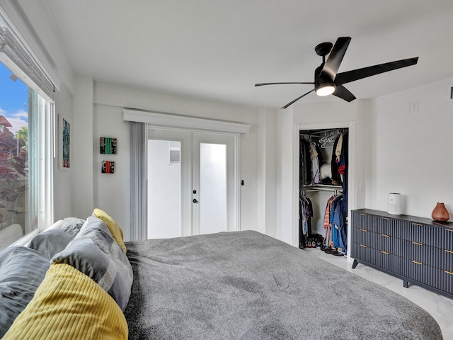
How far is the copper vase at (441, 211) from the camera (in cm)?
259.8
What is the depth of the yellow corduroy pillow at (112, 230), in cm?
163.2
